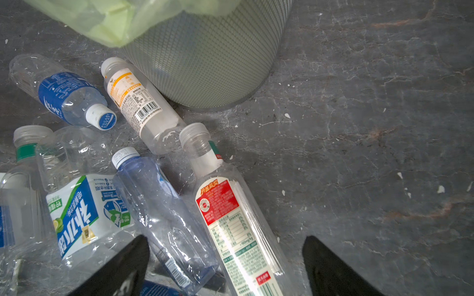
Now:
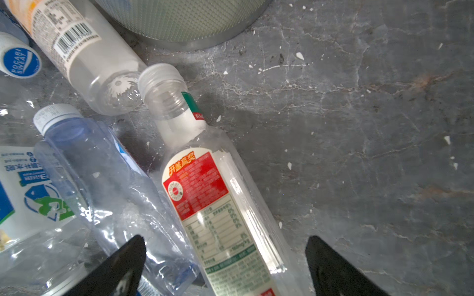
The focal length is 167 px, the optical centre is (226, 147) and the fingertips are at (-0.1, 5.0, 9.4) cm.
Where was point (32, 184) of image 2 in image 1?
[107, 200]
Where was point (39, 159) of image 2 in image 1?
[115, 183]
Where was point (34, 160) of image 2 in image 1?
[108, 184]
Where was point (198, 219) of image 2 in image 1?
[219, 223]
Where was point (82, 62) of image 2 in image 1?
[150, 123]
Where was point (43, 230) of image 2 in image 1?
[111, 232]
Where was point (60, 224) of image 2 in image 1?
[121, 229]
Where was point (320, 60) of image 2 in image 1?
[301, 118]
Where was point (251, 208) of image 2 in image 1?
[255, 219]
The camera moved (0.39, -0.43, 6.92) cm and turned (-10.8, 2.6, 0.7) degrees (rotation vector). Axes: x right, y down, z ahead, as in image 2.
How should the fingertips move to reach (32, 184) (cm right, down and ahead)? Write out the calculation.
Match in image 1: (107, 200)
Lens distortion: small
With the camera's turn undone = (107, 200) rotated by (10.8, -2.6, -0.7) degrees = (101, 170)
Parallax in x = 101 − 32 = 69 px
Pixels from centre = 101 − 226 = -125 px
Depth = (focal length × move right − pixels from centre × move ahead) ÷ parallax = (167 × 0.39 − (-125) × 6.92) ÷ 69 = (65.13 − (-865)) ÷ 69 = 930.13 ÷ 69 = 13.5 cm
Right of the camera ≈ -15.8 cm
Down from the camera ≈ 2.8 cm
From the fingertips = (right, down, depth) − fingertips = (-15.8, 2.8, 13.5) − (-0.1, 5.0, 9.4) = (-15.7, -2.2, 4.1) cm
Between the fingers? no
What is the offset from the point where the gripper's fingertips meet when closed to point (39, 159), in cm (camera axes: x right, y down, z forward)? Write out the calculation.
Match in image 1: (115, 183)
Lens distortion: small
With the camera's turn undone = (115, 183) rotated by (10.8, -2.6, -0.7) degrees = (107, 153)
Parallax in x = 107 − 39 = 68 px
Pixels from centre = 107 − 226 = -119 px
Depth = (focal length × move right − pixels from centre × move ahead) ÷ parallax = (167 × 0.39 − (-119) × 6.92) ÷ 68 = (65.13 − (-823.48)) ÷ 68 = 888.61 ÷ 68 = 13.1 cm
Right of the camera ≈ -14.8 cm
Down from the camera ≈ 0.8 cm
From the fingertips = (right, down, depth) − fingertips = (-14.8, 0.8, 13.1) − (-0.1, 5.0, 9.4) = (-14.7, -4.2, 3.7) cm
Between the fingers? no
